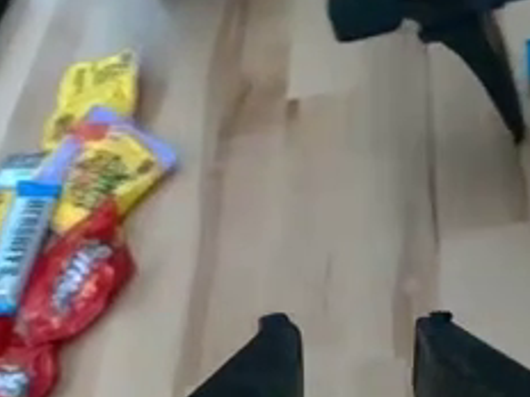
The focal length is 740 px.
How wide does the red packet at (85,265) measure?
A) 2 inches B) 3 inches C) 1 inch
B)
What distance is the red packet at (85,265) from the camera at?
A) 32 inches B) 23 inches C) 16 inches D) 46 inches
C)
